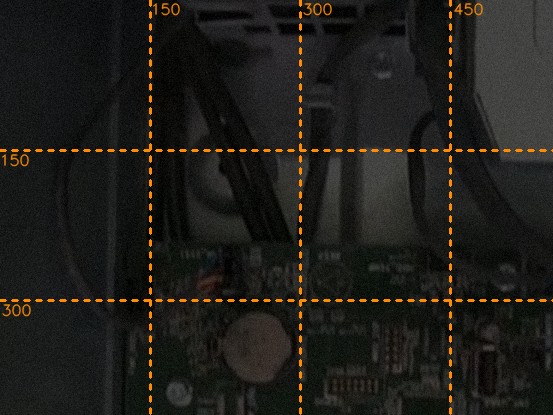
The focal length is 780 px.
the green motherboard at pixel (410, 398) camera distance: 21.8cm
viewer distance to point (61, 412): 19.9cm
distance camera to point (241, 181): 24.3cm
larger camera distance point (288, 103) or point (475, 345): point (288, 103)
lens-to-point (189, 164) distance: 25.3cm
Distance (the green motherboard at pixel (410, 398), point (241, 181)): 8.3cm
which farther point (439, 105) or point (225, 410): point (225, 410)
